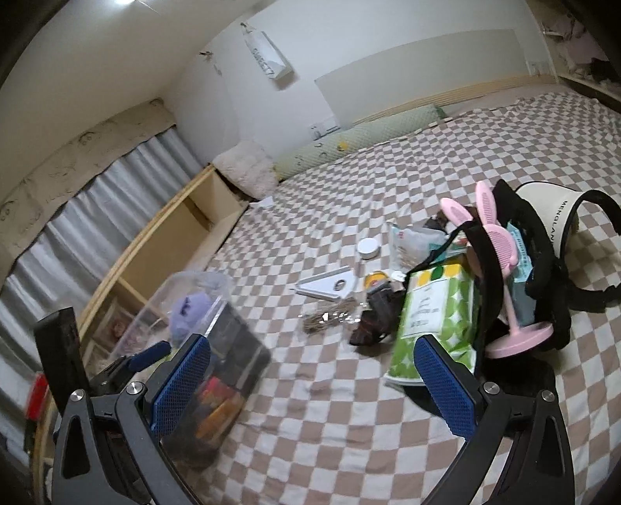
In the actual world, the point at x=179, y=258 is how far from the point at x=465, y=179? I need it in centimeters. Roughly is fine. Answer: Best guess: 120 cm.
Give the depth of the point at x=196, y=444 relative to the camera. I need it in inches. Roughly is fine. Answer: About 11 in from the camera.
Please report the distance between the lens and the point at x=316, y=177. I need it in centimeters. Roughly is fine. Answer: Somewhere near 106 cm.
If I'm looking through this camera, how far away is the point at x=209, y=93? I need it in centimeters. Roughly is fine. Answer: Around 107 cm.
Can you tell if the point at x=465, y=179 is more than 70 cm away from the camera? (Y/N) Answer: N
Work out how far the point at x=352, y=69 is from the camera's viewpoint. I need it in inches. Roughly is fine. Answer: Somewhere near 35 in.
